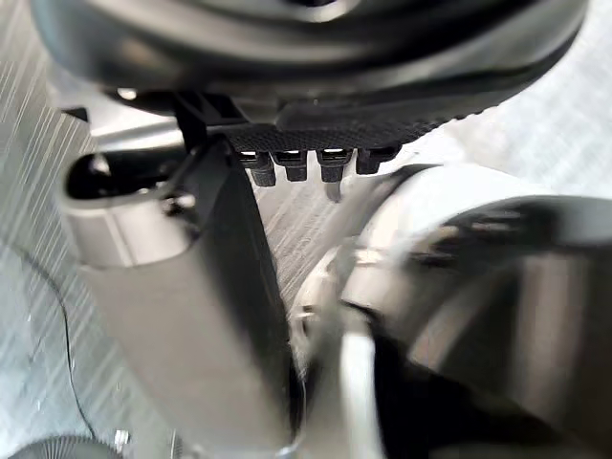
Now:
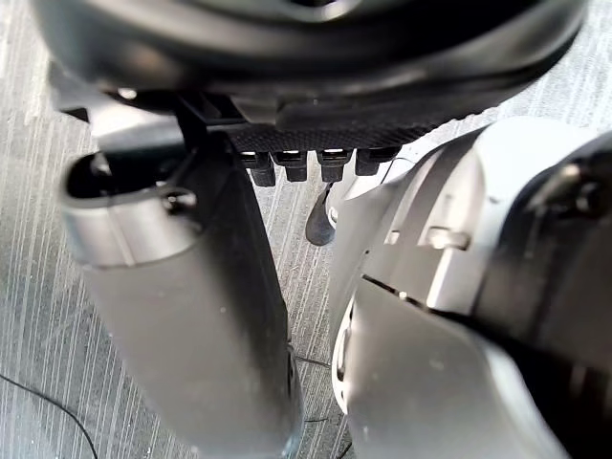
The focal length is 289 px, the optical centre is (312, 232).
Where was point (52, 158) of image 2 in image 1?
hidden
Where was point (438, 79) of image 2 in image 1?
on the gripper
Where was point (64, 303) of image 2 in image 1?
hidden
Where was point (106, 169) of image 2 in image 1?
on the gripper
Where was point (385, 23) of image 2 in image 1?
on the gripper
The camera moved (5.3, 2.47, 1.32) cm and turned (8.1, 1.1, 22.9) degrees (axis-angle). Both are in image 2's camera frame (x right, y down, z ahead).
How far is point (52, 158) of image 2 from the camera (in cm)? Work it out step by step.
Same point in image 1: hidden, so can't triangulate
Depth ≈ 65.1 cm
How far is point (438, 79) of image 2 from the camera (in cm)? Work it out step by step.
Same point in image 1: it moves with the camera, so can't triangulate
Depth ≈ 5.0 cm
